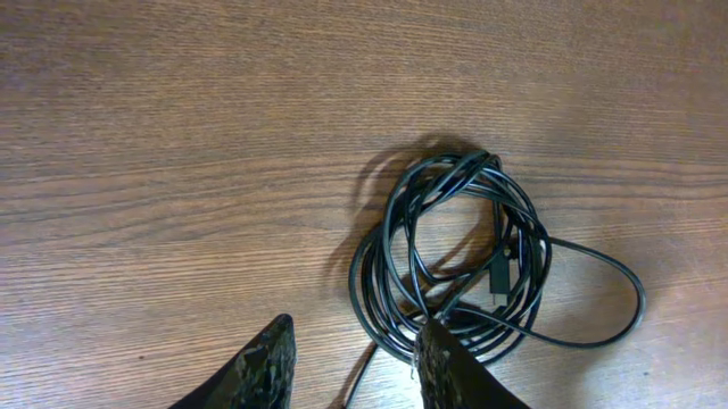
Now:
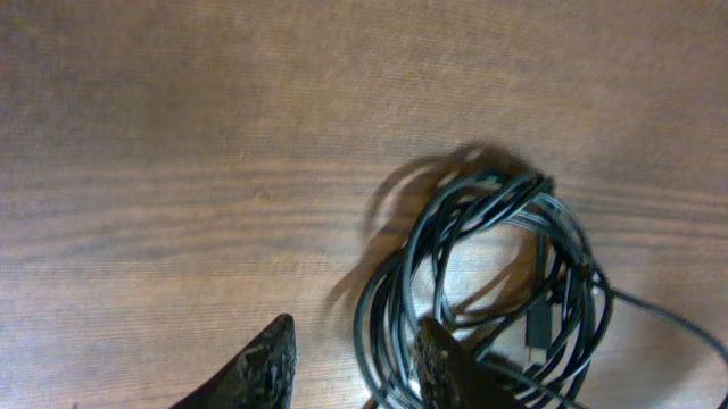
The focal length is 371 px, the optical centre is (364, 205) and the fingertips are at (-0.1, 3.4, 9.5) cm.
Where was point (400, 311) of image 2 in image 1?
[385, 272]
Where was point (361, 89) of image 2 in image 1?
[338, 100]
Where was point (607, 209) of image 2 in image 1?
[550, 179]
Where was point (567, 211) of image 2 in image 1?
[511, 182]
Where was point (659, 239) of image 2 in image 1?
[598, 201]
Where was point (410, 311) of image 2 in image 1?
[393, 273]
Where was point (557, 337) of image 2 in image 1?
[516, 284]
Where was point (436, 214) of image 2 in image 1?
[404, 191]
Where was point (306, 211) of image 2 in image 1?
[304, 196]
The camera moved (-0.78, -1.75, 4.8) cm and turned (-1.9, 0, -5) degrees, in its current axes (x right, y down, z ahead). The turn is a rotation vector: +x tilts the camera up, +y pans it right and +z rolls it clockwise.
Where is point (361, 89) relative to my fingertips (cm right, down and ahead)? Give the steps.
Match in image 1: (338, 100)
Lens distortion: small
With the camera's turn undone = (338, 100) rotated by (1.9, 0, 5) degrees = (348, 85)
Shift in x = 348 - 361 = -13 px
Pixels from centre = 348 - 364 = -16 px
Depth = (focal length * move right - pixels from centre * move ahead) / shift = (371 * (-0.78) - (-16) * 4.8) / (-13) = (-289.38 - (-76.8)) / (-13) = -212.58 / (-13) = 16.4 cm
Right of the camera = (x - centre x) * depth / focal length = (361 - 364) * 16.4 / 371 = -0.1 cm
Down from the camera = (y - centre y) * depth / focal length = (89 - 205) * 16.4 / 371 = -5.1 cm
From the fingertips = (right, down, depth) - fingertips = (-0.1, -5.1, 16.4) - (-0.1, 3.4, 9.5) = (0.0, -8.5, 6.9) cm
Would closing now pinch that exact spot? no
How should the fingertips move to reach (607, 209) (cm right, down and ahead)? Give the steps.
Match in image 1: (550, 179)
Lens distortion: small
With the camera's turn undone = (550, 179) rotated by (1.9, 0, 5) degrees = (552, 183)
Shift in x = 552 - 607 = -55 px
Pixels from centre = 552 - 364 = 188 px
Depth = (focal length * move right - pixels from centre * move ahead) / shift = (371 * (-0.78) - 188 * 4.8) / (-55) = (-289.38 - 902.4) / (-55) = -1191.78 / (-55) = 21.7 cm
Right of the camera ~ 14.4 cm
Down from the camera ~ 0.3 cm
From the fingertips = (right, down, depth) - fingertips = (14.4, 0.3, 21.7) - (-0.1, 3.4, 9.5) = (14.5, -3.1, 12.2) cm
Would closing now pinch that exact spot? no
